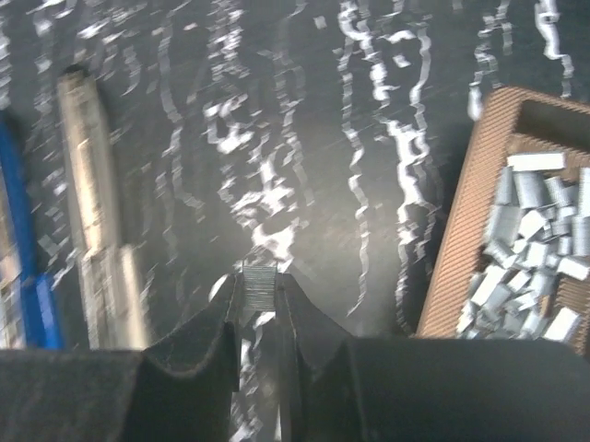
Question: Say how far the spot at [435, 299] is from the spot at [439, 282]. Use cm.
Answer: 1.0 centimetres.

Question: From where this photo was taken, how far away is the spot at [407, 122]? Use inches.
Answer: 11.8 inches.

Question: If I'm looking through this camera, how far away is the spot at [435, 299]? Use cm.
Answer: 23.2 centimetres.

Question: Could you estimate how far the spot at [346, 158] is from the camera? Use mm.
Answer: 296 millimetres.

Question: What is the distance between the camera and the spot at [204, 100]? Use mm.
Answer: 304 millimetres.

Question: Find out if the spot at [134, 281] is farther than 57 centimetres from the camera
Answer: No.

